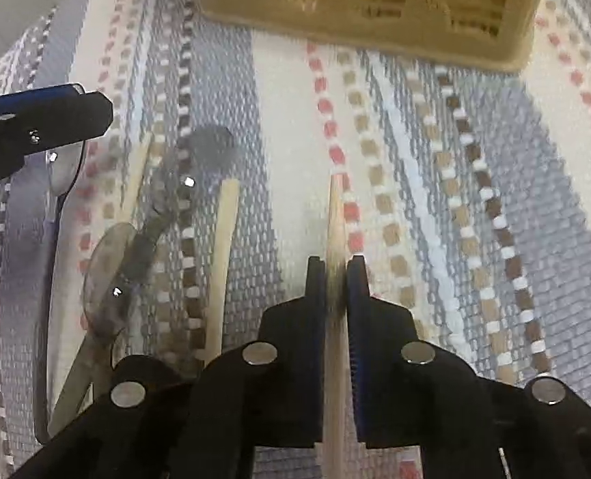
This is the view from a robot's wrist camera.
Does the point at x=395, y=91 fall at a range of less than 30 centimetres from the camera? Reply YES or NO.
YES

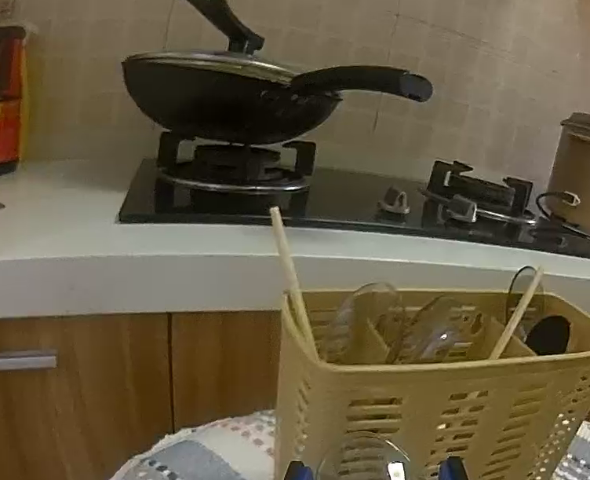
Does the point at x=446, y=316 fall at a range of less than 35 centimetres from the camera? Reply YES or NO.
YES

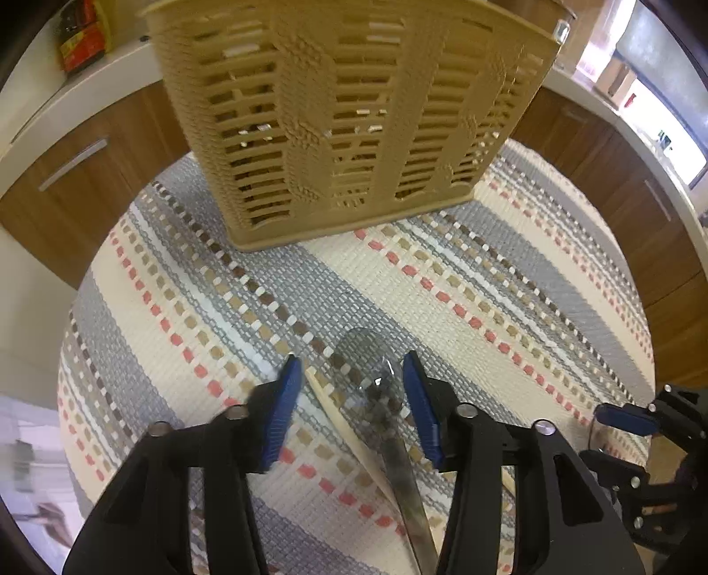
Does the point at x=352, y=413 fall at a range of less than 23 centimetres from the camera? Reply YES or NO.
YES

